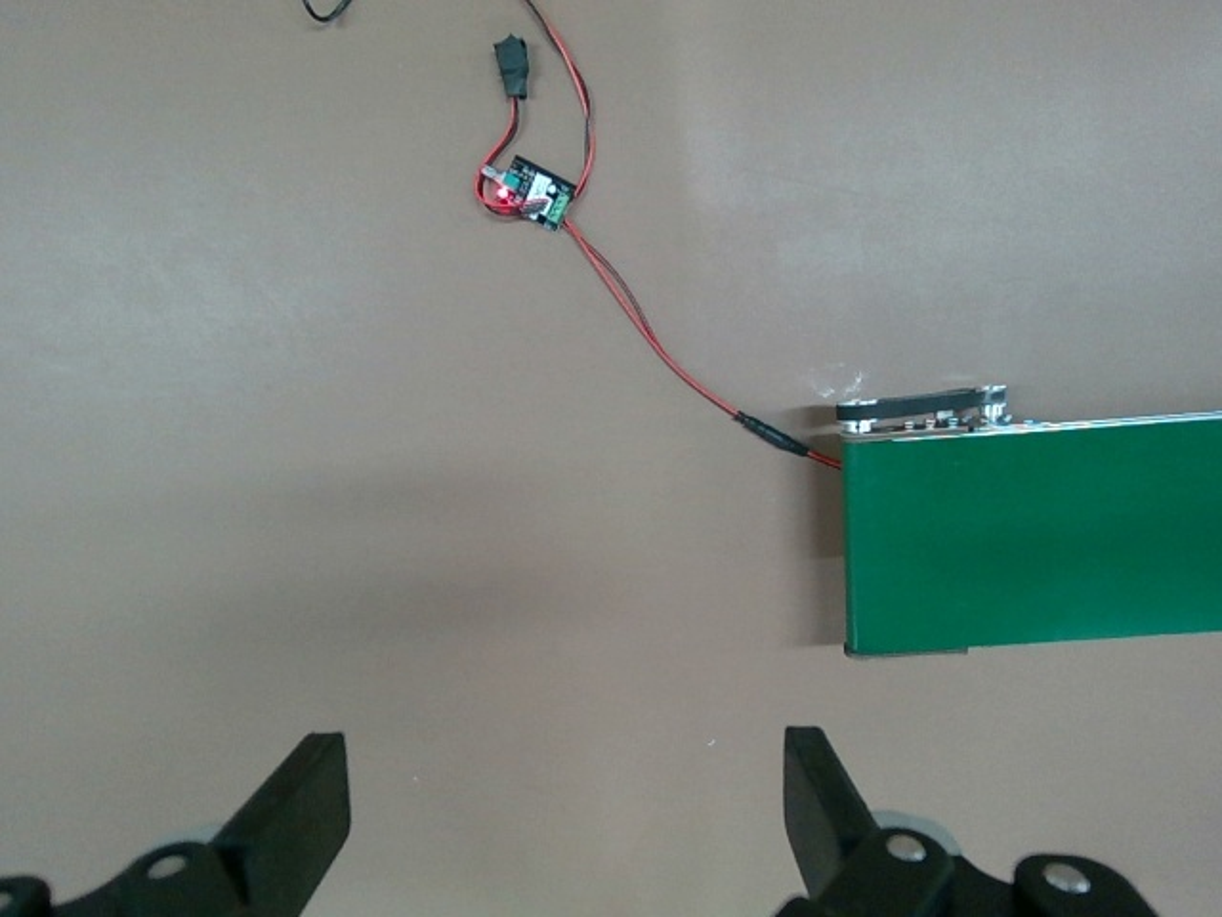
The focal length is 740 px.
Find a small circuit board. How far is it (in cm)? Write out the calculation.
Location: (545, 195)
Edges: (502, 176), (566, 210)
Size in pixels = sqrt((566 - 502)**2 + (210 - 176)**2) = 72 px
Actual size ~ 5.1 cm
Distance from the camera = focal length * actual size / size in pixels = 740 * 5.1 / 72 = 52.4 cm
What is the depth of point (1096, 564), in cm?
49.0
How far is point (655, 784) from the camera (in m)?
0.611
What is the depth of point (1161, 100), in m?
0.506
